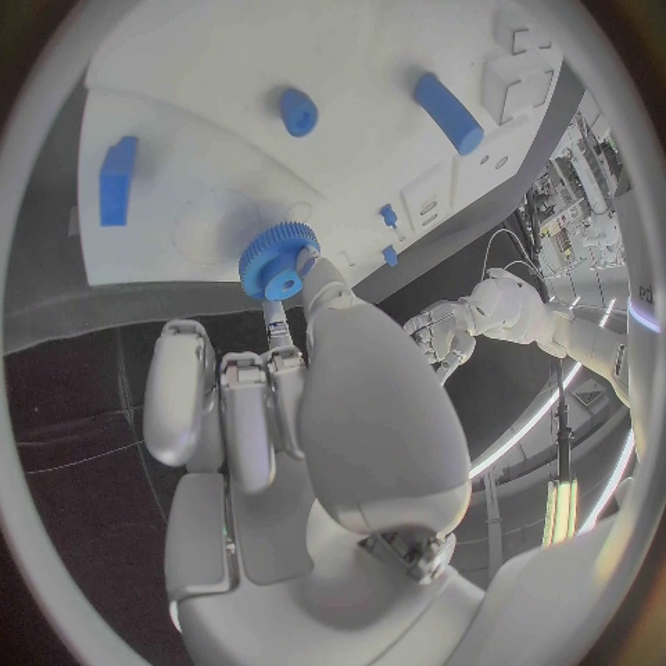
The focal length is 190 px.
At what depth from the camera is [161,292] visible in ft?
0.41

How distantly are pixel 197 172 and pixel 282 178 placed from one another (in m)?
0.05

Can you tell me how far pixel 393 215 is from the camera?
0.553ft

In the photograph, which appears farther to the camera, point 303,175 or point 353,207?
point 353,207

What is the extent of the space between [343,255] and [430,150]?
0.14m

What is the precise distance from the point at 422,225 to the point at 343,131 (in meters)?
0.20

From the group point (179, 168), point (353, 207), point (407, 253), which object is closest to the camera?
point (179, 168)

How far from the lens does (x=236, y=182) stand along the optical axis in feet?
0.28

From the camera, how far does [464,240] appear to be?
428mm

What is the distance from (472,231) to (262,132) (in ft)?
1.74

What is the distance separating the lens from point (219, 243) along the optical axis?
120mm

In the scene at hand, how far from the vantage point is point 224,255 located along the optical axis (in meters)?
0.13

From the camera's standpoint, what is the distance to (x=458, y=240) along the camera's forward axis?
40.6 centimetres

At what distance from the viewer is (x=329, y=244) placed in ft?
0.64

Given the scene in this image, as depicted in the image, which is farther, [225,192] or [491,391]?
[491,391]

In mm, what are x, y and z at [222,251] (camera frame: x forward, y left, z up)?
(129, 81, 51)

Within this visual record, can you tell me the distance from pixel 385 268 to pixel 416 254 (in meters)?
0.09

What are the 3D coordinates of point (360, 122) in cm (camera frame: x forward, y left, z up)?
(7.3, -1.7, 8.7)

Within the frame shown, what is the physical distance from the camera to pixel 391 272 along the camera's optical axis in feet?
1.35

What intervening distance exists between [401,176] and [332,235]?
8.1cm

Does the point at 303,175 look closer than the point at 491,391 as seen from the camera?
Yes

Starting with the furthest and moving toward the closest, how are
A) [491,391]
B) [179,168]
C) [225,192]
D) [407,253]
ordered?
[491,391], [407,253], [225,192], [179,168]

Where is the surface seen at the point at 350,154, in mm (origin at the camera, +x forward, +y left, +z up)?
(91, -14, 84)
